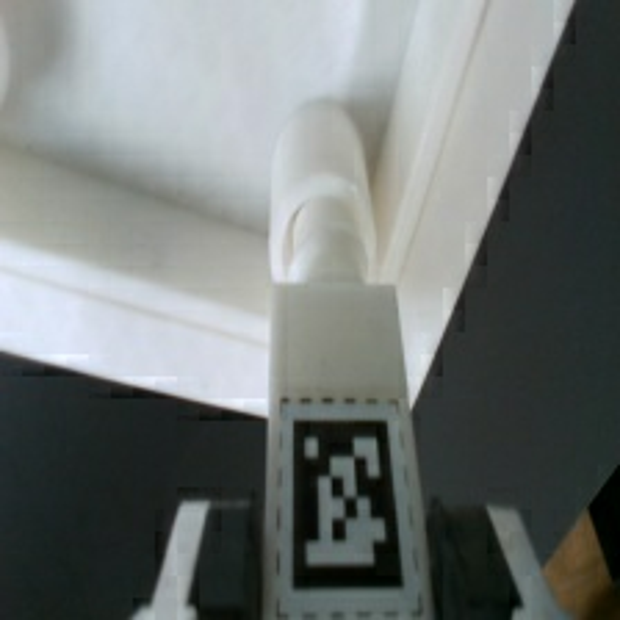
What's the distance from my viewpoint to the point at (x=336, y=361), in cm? Approximately 8.3 centimeters.
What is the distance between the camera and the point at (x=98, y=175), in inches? Approximately 6.0 inches.
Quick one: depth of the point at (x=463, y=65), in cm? Approximately 11.4 centimeters.
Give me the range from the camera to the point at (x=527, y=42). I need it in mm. Approximately 113 millimeters.
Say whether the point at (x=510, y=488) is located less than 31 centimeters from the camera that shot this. Yes.
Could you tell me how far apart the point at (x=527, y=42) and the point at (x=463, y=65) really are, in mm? Approximately 16 millimeters.
